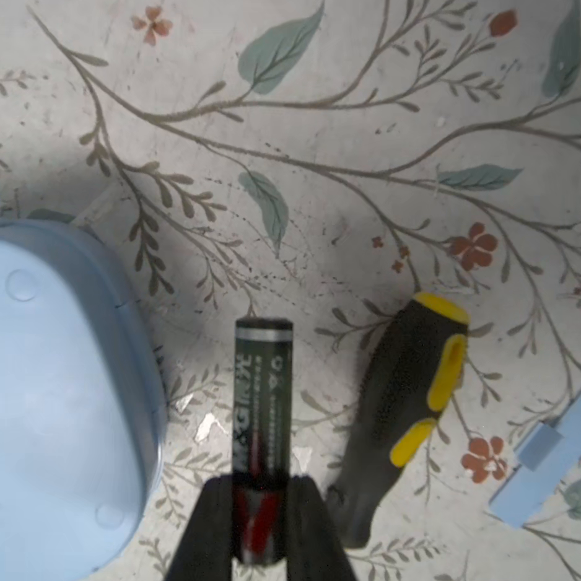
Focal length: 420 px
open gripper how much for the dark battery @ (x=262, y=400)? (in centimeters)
Maybe 1.3 centimeters.
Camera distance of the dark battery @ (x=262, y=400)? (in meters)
0.092 meters.
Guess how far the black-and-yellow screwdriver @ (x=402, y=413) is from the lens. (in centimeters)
12.6 centimeters or so.
